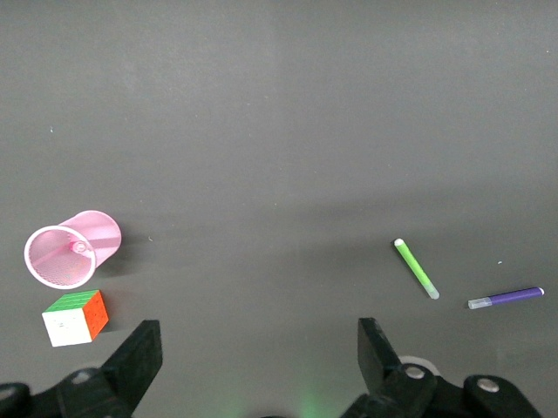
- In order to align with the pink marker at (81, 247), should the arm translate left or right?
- Left.
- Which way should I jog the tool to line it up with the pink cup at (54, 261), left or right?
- Left.
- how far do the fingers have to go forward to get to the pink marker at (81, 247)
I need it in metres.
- About 0.268 m.
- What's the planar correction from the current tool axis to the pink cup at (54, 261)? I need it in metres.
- Left 0.313 m and down 0.035 m.
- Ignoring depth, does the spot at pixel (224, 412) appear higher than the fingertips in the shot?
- No.
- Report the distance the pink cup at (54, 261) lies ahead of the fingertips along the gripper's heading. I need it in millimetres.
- About 309 mm.
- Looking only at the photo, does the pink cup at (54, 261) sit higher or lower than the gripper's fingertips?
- Higher.
